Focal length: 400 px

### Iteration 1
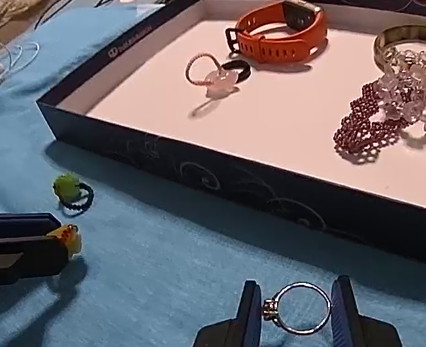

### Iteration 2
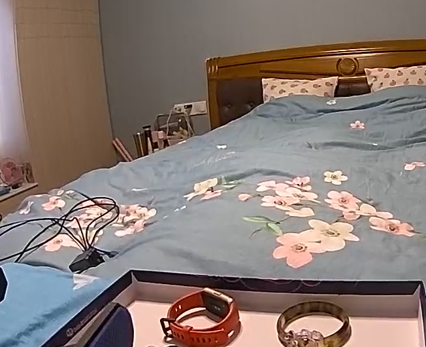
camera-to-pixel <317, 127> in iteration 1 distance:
8 in
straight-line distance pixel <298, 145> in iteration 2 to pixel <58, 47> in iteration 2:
81 in
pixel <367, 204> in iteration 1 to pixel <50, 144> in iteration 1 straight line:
9 in
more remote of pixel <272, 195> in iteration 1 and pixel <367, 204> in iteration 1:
pixel <272, 195> in iteration 1
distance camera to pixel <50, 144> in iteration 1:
10 in
